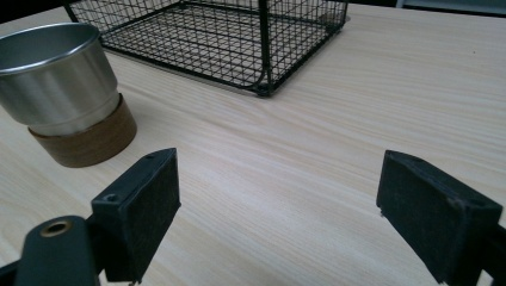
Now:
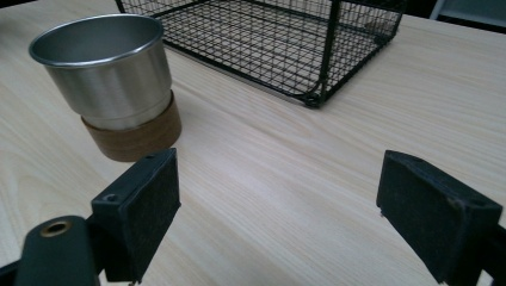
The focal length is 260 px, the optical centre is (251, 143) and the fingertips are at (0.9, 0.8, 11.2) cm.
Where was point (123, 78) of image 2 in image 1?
[61, 81]
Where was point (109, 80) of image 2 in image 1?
[46, 84]
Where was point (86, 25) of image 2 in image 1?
[22, 37]
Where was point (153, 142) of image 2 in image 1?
[104, 144]
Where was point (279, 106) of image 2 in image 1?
[232, 99]
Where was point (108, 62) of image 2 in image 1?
[40, 66]
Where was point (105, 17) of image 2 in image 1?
[42, 27]
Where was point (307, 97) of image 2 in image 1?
[258, 87]
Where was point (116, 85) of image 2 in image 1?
[54, 88]
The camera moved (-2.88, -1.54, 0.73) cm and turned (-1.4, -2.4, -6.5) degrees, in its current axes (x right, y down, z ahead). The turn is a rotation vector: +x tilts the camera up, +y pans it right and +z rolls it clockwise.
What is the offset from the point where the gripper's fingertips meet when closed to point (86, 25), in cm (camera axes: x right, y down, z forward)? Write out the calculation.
Same point in image 1: (22, 37)
Lens distortion: small
Corrected for the turn = (22, 37) rotated by (1.4, 2.4, 6.5) degrees = (52, 9)
Shift in x = 52 − 86 = -34 px
Pixels from centre = 52 − 251 = -199 px
Depth = (focal length × move right − pixels from centre × move ahead) / shift = (260 × (-2.88) − (-199) × 0.73) / (-34) = (-748.8 − (-145.27)) / (-34) = -603.53 / (-34) = 17.8 cm
Right of the camera ≈ -11.5 cm
Down from the camera ≈ -8.2 cm
Offset = (right, down, depth) − fingertips = (-11.5, -8.2, 17.8) − (0.9, 0.8, 11.2) = (-12.4, -9.0, 6.6) cm
If I closed now, would that point be between the fingertips? no
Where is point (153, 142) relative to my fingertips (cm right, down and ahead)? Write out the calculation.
Same point in image 1: (104, 144)
Lens distortion: small
Corrected for the turn = (104, 144) rotated by (1.4, 2.4, 6.5) degrees = (119, 122)
Shift in x = 119 − 153 = -34 px
Pixels from centre = 119 − 251 = -132 px
Depth = (focal length × move right − pixels from centre × move ahead) / shift = (260 × (-2.88) − (-132) × 0.73) / (-34) = (-748.8 − (-96.36)) / (-34) = -652.44 / (-34) = 19.2 cm
Right of the camera = (x − centre x) × depth / focal length = (153 − 251) × 19.2 / 260 = -7.2 cm
Down from the camera = (y − centre y) × depth / focal length = (142 − 143) × 19.2 / 260 = -0.1 cm
Offset = (right, down, depth) − fingertips = (-7.2, -0.1, 19.2) − (0.9, 0.8, 11.2) = (-8.1, -0.9, 8.0) cm
If I closed now, would that point be between the fingertips? no
